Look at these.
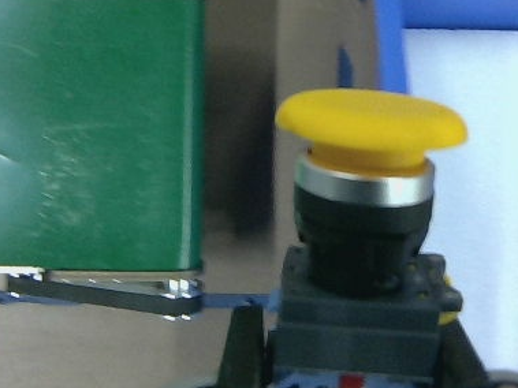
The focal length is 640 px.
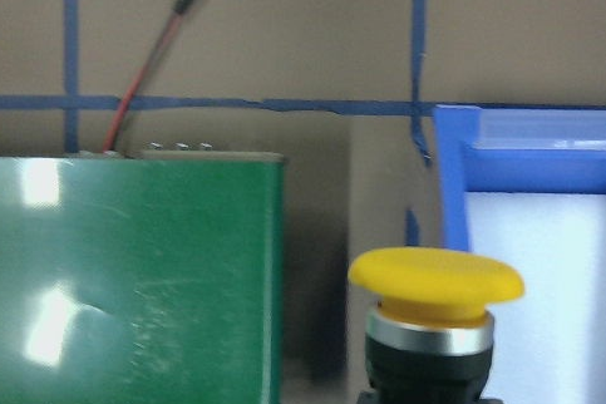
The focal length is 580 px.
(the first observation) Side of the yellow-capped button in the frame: right.
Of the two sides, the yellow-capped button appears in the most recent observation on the right.
